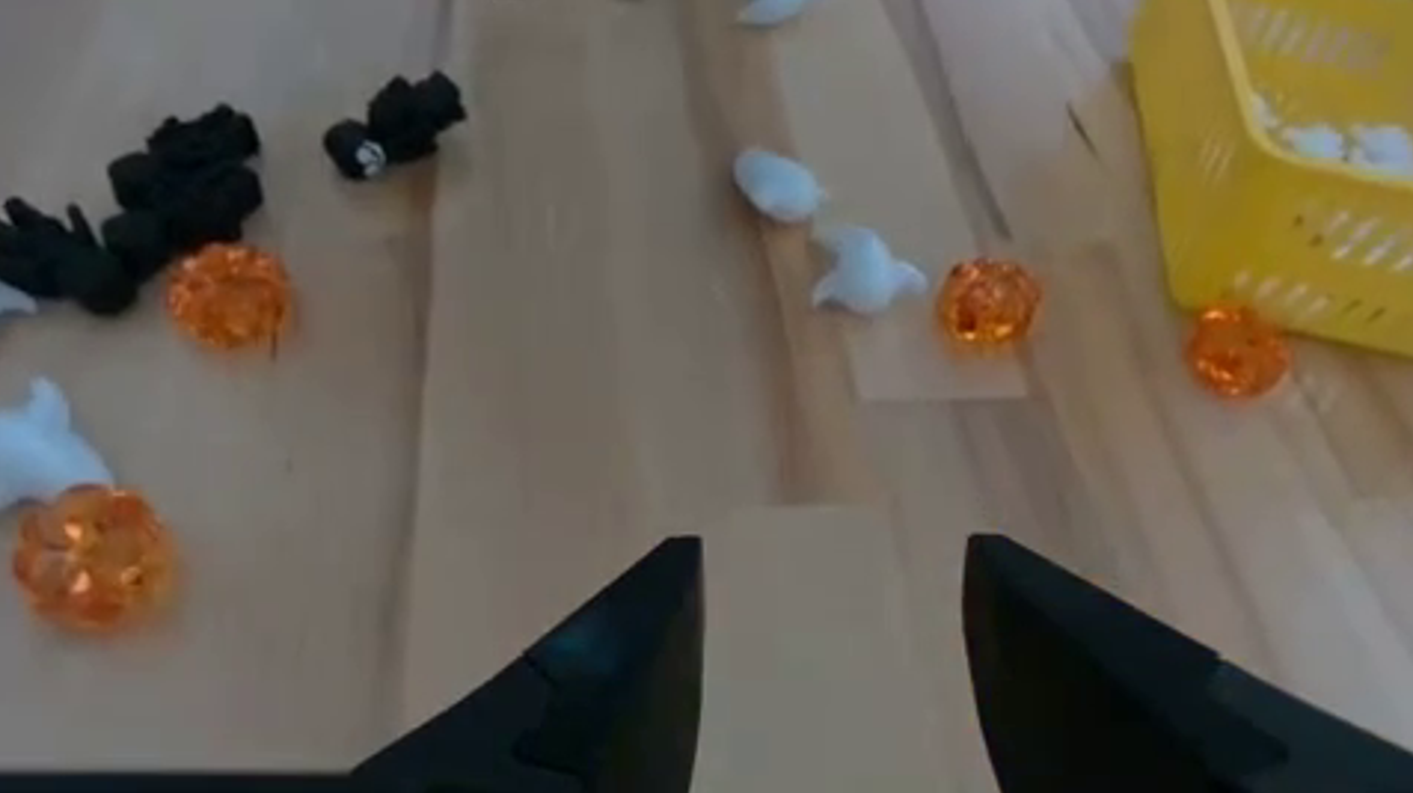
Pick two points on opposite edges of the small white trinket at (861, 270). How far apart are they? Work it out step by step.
Actual size ≈ 2.1 cm
Endpoints: (829, 270), (918, 270)
Apparent size = 918 - 829 = 89 px
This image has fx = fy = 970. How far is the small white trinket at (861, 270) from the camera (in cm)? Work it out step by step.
Distance from the camera = focal length * actual size / apparent size = 970 * 2.1 / 89 = 22.9 cm
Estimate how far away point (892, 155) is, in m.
0.268
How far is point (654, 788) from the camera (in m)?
0.077
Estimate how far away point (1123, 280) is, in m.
0.249
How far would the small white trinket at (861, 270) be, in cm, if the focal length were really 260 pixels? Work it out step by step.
Distance from the camera = focal length * actual size / apparent size = 260 * 2.1 / 89 = 6.1 cm
